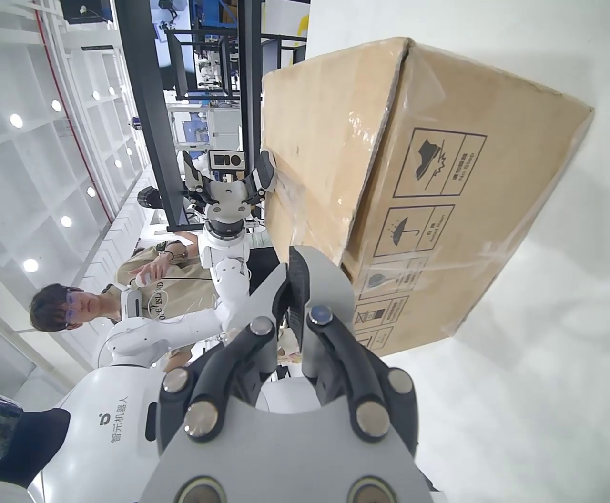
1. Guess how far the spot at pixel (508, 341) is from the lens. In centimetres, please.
About 20.9 centimetres
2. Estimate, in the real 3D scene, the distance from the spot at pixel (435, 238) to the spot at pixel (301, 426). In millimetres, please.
About 145 millimetres
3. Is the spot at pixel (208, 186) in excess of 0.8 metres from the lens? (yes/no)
No
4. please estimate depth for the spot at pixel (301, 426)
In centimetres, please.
About 6.0 centimetres
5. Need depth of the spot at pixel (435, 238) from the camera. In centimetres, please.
About 15.6 centimetres
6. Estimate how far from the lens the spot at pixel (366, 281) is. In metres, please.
About 0.161 metres
